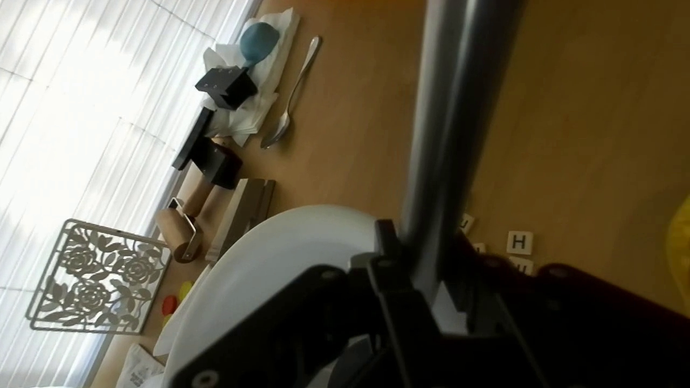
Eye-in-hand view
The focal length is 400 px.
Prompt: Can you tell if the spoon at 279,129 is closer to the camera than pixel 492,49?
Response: No.

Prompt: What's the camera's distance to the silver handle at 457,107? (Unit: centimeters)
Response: Close to 9.6 centimeters.

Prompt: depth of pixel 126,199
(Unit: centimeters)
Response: Pixel 126,199 sits about 73.8 centimeters away.

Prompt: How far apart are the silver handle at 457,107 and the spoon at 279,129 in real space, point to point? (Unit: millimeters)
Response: Looks like 517 millimeters.

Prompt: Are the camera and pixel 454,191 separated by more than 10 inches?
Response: No.

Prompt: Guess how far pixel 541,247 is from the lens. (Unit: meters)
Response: Roughly 0.313 meters.

